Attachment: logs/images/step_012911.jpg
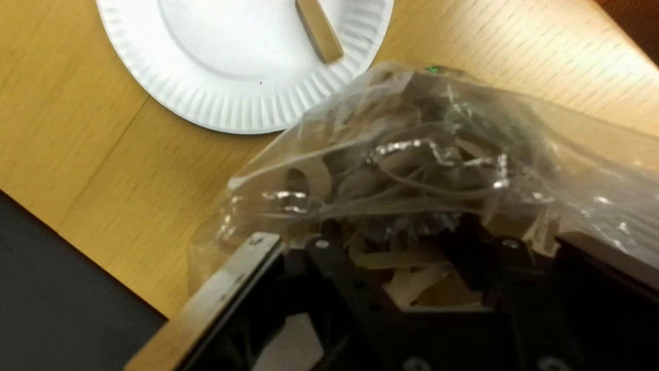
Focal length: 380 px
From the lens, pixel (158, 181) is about 35 cm away.
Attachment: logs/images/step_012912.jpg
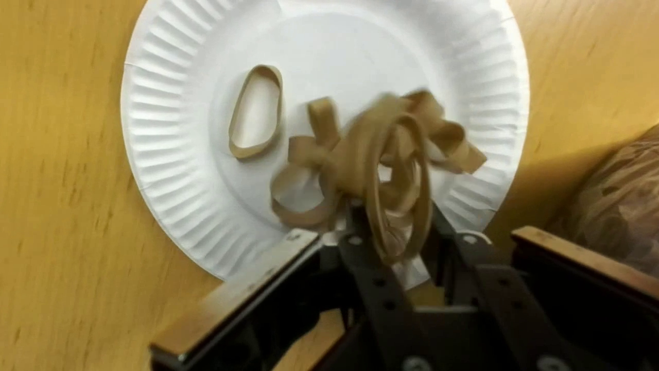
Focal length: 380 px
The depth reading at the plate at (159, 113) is 21 cm.
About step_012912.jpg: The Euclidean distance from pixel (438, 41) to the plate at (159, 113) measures 16 cm.
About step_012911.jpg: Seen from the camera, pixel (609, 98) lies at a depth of 28 cm.
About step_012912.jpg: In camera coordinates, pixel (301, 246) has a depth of 12 cm.
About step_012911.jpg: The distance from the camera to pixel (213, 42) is 30 cm.
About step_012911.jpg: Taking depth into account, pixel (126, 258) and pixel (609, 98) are 44 cm apart.
